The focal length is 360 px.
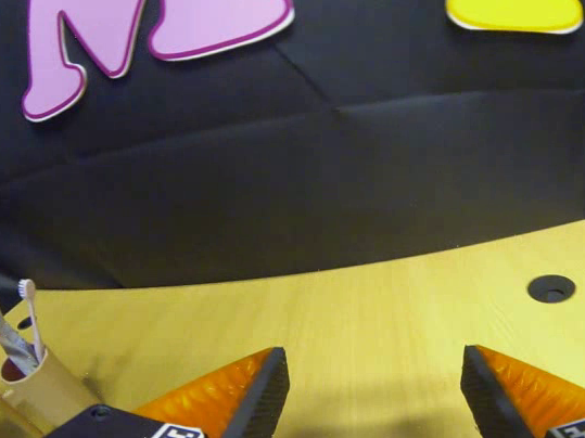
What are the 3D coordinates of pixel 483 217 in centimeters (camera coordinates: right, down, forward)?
(24.2, 0.0, 39.8)

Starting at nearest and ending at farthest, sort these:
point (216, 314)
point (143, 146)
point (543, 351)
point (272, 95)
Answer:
point (543, 351) → point (272, 95) → point (143, 146) → point (216, 314)

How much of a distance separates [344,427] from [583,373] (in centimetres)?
20.1

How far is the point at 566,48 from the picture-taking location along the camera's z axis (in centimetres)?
26.0

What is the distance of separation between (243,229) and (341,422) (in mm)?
287

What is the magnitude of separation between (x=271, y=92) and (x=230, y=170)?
11.2 centimetres

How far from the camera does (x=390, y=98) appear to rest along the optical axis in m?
0.330

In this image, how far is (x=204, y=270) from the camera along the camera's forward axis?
498mm

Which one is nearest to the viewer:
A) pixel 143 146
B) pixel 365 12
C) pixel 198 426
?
pixel 198 426

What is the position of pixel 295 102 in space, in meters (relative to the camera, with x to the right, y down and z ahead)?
(0.000, -0.136, 0.343)

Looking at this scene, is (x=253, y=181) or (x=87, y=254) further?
(x=87, y=254)

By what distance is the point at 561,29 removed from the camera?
248 millimetres

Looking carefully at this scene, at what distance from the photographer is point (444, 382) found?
0.239 meters

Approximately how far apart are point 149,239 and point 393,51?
413mm

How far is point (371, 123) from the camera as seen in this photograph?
1.141 feet

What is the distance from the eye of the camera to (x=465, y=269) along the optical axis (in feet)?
1.262

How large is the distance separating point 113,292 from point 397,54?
0.597 m

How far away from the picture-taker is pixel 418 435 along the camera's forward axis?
19.7cm

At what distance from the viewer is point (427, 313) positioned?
13.00 inches

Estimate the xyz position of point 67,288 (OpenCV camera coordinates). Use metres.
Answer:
(-0.465, 0.163, 0.591)

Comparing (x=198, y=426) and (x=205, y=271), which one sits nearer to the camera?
(x=198, y=426)

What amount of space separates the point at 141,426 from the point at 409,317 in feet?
1.012
